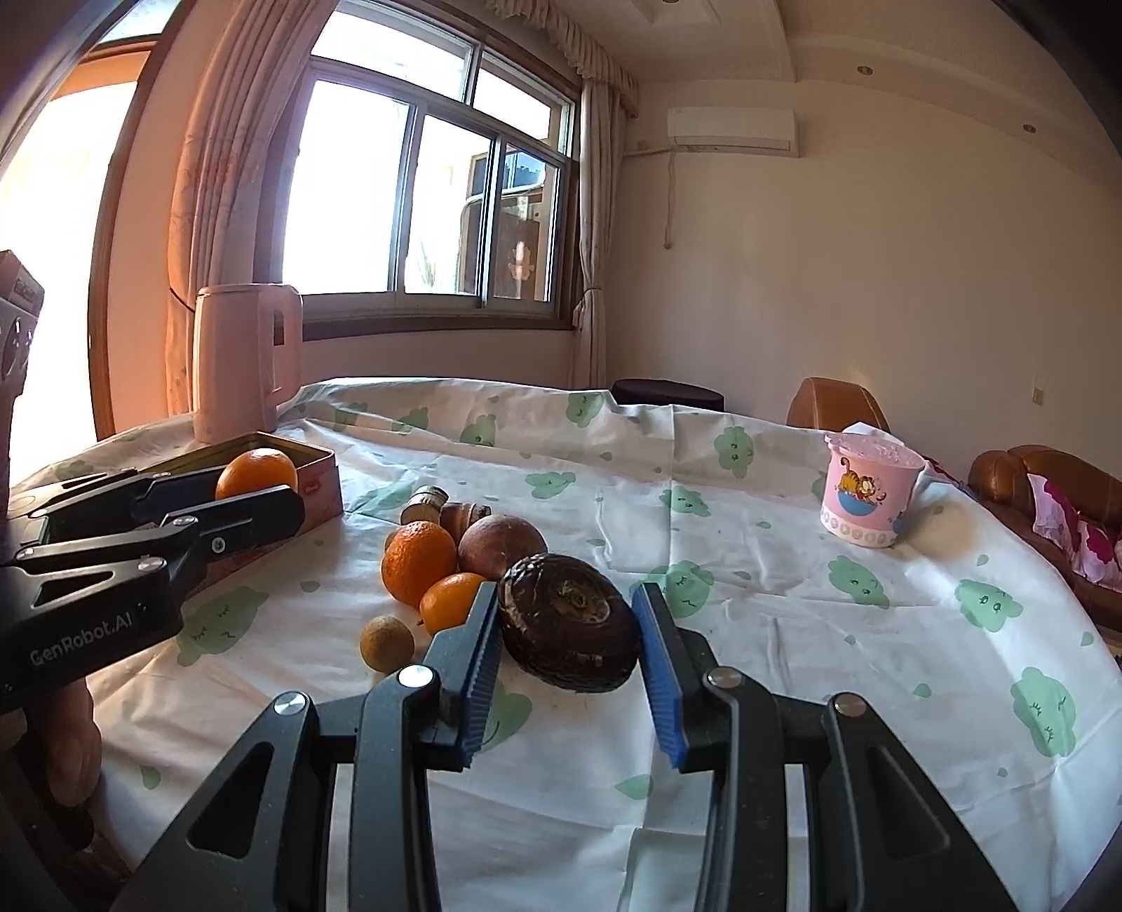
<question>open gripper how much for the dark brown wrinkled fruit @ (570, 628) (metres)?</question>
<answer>Close to 0.034 metres.</answer>
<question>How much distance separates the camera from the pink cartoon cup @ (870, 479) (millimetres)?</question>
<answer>The camera is 298 millimetres from the pink cartoon cup @ (870, 479).</answer>
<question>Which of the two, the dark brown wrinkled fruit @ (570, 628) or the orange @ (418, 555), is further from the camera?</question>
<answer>The orange, it's more distant.</answer>
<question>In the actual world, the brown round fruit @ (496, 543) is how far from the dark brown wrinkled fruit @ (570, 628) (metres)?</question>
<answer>Roughly 0.123 metres.</answer>
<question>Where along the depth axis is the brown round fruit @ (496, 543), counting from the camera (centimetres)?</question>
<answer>It's 21.5 centimetres away.</answer>
